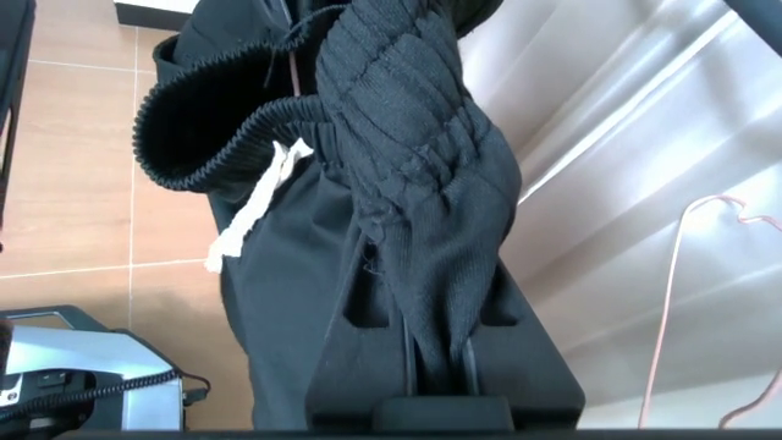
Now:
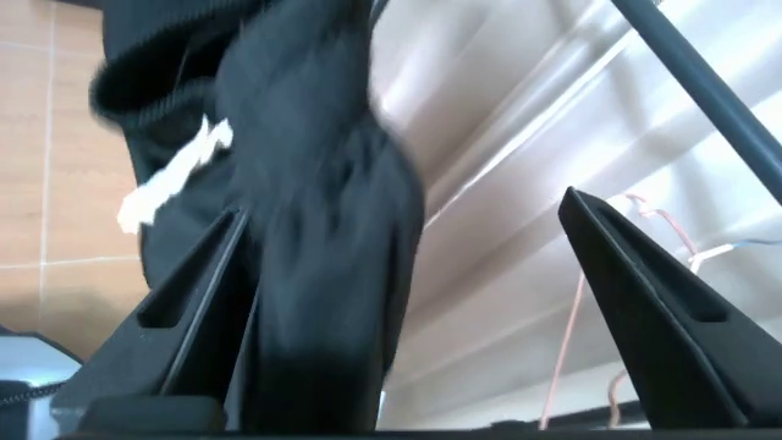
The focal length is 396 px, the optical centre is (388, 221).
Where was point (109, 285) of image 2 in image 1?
[186, 286]
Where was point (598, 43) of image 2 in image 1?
[685, 31]
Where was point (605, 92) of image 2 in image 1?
[694, 83]
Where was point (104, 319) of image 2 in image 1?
[185, 317]
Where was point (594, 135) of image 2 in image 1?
[681, 131]
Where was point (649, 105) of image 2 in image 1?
[748, 97]
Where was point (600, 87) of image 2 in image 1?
[688, 78]
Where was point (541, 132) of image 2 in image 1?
[618, 130]
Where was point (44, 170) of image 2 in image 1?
[130, 180]
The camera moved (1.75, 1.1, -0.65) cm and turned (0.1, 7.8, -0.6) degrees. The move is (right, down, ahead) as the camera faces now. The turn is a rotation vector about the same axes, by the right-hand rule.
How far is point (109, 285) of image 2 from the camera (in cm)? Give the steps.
Same point in image 1: (186, 286)
Lens distortion: small
Without the rotation = (186, 286) rotated by (-0.1, -7.8, 0.6) degrees = (112, 290)
Parallax in y = 290 - 285 = 5 px, too small to triangulate
Depth ~ 109.8 cm
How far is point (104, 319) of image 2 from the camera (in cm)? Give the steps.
Same point in image 1: (185, 317)
Lens distortion: small
Without the rotation = (185, 317) rotated by (-0.1, -7.8, 0.6) degrees = (110, 323)
Parallax in x = 110 - 104 = 6 px, too small to triangulate
Depth ~ 105.6 cm
